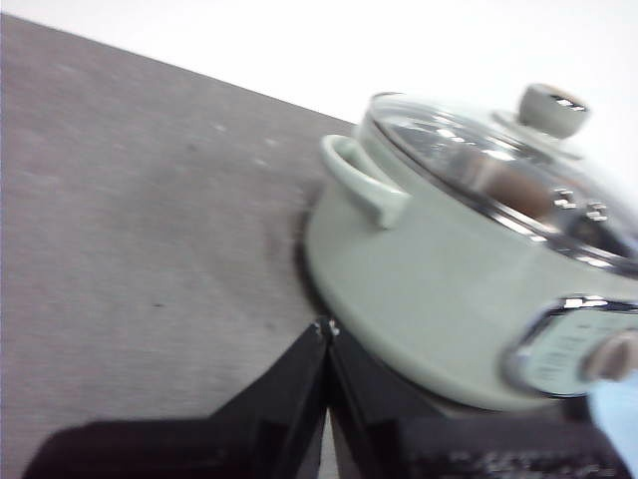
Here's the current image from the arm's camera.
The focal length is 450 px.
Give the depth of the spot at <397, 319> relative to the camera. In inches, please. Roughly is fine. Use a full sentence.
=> The range from the camera to the spot at <397, 319> is 11 inches.
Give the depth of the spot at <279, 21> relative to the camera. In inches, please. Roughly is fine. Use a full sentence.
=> The range from the camera to the spot at <279, 21> is 28 inches.
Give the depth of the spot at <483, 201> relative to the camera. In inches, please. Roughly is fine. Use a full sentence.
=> The range from the camera to the spot at <483, 201> is 9 inches.
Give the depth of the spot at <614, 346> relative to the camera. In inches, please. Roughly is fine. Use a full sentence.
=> The range from the camera to the spot at <614, 346> is 10 inches.
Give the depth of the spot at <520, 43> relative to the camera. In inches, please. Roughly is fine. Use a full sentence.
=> The range from the camera to the spot at <520, 43> is 30 inches.
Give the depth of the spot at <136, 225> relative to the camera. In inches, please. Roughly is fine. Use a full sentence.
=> The range from the camera to the spot at <136, 225> is 14 inches.
